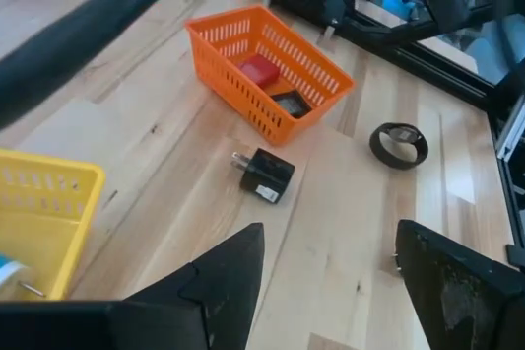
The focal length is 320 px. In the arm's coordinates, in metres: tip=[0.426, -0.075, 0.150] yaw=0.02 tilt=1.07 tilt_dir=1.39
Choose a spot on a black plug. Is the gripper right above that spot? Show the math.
Black plug: at (267, 176)
Spot straight below the gripper: (242, 339)
Gap right in the picture ≈ -0.002 m
Gap up in the picture ≈ 0.120 m
Picture right, in the arm's axes = (cos(yaw), sin(yaw)) = (cos(0.02), sin(0.02)) = (1.000, 0.020)
Picture up, in the arm's axes = (-sin(yaw), cos(yaw)) = (-0.020, 1.000)
Move = gap right · picture right + gap up · picture up = -0.002 · (1.000, 0.020) + 0.120 · (-0.020, 1.000) = (-0.004, 0.120) m
Target = tip + move = (0.426, -0.075) + (-0.004, 0.120) = (0.422, 0.045) m
Distance to move = √((-0.004)² + 0.120²) = 0.120 m
Lined up (within 0.02 m)? 0.120 ≥ 0.02, so no
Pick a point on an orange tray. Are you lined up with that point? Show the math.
Orange tray: at (231, 35)
Spot straight below the gripper: (242, 339)
Gap right in the picture ≈ -0.062 m
Gap up in the picture ≈ 0.302 m
Picture right, in the arm's axes = (cos(yaw), sin(yaw)) = (cos(0.02), sin(0.02)) = (1.000, 0.020)
Picture up, in the arm's axes = (-sin(yaw), cos(yaw)) = (-0.020, 1.000)
Move = gap right · picture right + gap up · picture up = -0.062 · (1.000, 0.020) + 0.302 · (-0.020, 1.000) = (-0.068, 0.301) m
Target = tip + move = (0.426, -0.075) + (-0.068, 0.301) = (0.358, 0.226) m
Distance to move = √((-0.068)² + 0.301²) = 0.309 m
Lined up (within 0.02 m)? 0.309 ≥ 0.02, so no
